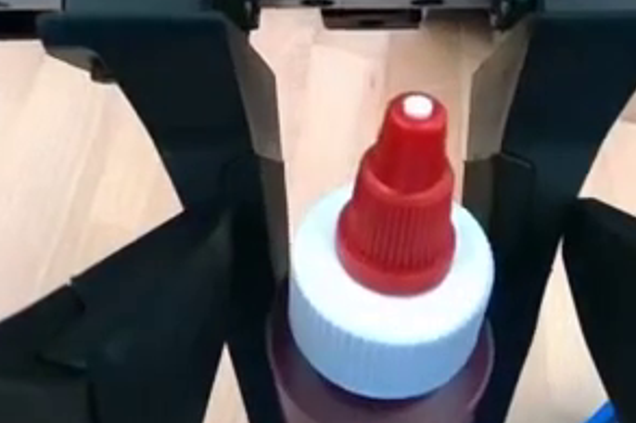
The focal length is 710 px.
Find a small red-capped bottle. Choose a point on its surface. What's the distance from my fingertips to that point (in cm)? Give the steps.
Where the fingertips would meet: at (411, 228), depth: about 10.9 cm
Small red-capped bottle: at (376, 330), depth: about 8.5 cm
Forward = object depth - fingertip depth = 8.5 - 10.9 = -2.4 cm
Right of the fingertips: about -0.6 cm
Down from the fingertips: about 0.8 cm
Straight-line distance = sqrt(forward^2 + right^2 + down^2) = sqrt((-2.4)^2 + (-0.6)^2 + 0.8^2) = 2.6 cm
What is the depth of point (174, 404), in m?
0.079
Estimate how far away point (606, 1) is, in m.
0.103
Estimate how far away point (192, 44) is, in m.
0.104
